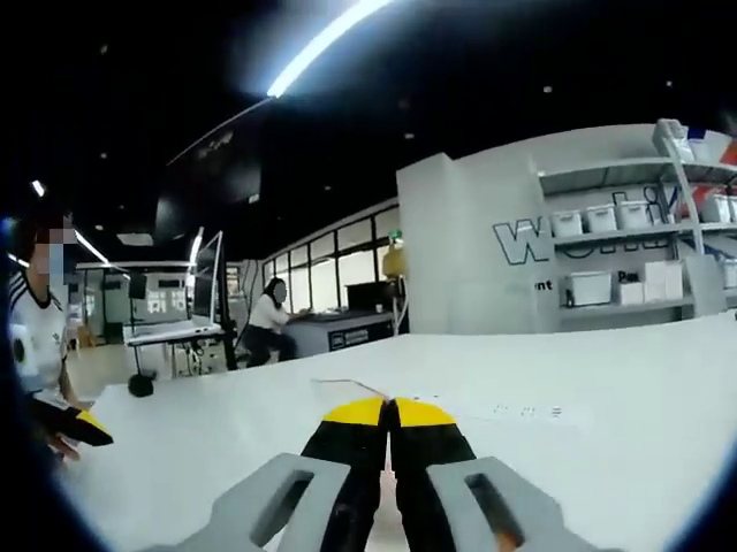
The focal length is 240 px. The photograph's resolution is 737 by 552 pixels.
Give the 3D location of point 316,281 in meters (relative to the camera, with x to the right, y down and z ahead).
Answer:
(-1.442, -0.127, 5.152)

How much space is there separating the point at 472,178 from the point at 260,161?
2.605 m

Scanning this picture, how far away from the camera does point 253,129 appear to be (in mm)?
496

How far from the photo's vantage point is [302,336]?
240.7 centimetres

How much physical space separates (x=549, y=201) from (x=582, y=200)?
1.238 feet

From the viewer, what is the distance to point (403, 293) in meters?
2.768

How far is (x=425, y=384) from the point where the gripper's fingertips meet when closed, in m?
0.361

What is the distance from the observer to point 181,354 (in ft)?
9.212

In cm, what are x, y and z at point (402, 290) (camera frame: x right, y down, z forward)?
(22.3, 3.8, 276.1)

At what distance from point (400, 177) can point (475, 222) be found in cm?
113.7

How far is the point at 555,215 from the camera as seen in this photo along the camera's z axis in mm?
1574

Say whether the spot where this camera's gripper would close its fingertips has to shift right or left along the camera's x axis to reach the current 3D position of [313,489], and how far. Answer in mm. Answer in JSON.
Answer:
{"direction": "left", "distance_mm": 28}

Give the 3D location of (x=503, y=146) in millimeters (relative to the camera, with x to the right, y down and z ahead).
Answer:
(1410, -1640, 2244)

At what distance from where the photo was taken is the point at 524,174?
6.985ft

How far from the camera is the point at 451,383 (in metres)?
0.438

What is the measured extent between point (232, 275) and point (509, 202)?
18.741ft

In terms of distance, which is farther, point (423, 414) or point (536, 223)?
point (536, 223)

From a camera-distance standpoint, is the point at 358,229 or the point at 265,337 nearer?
the point at 265,337

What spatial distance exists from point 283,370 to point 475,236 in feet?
7.987

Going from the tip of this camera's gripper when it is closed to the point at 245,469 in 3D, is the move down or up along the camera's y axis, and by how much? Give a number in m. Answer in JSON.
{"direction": "down", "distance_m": 0.142}

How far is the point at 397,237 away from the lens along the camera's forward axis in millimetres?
3815

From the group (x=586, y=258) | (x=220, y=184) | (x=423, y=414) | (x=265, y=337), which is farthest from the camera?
(x=265, y=337)

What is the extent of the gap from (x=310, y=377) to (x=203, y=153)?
0.772 m

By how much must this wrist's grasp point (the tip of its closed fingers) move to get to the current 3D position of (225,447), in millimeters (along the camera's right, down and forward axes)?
(-210, 147, 80)

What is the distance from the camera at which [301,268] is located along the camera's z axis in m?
5.449

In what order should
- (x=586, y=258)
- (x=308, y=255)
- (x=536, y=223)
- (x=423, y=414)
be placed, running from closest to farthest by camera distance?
(x=423, y=414)
(x=586, y=258)
(x=536, y=223)
(x=308, y=255)

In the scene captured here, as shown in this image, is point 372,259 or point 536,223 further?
point 372,259
